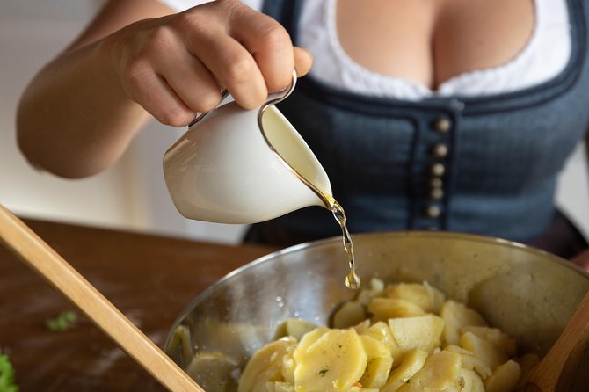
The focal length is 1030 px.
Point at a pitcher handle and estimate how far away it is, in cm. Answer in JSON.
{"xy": [265, 105], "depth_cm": 52.6}
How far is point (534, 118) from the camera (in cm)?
87.3
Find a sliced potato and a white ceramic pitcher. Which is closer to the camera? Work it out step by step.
Sliced potato: pixel (375, 362), depth ≈ 58.2 cm
White ceramic pitcher: pixel (244, 166), depth ≈ 52.7 cm
Compare the depths: 52.7 < 58.2
Closer to the camera: white ceramic pitcher
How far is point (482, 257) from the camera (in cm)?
64.0
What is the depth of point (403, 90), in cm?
85.9
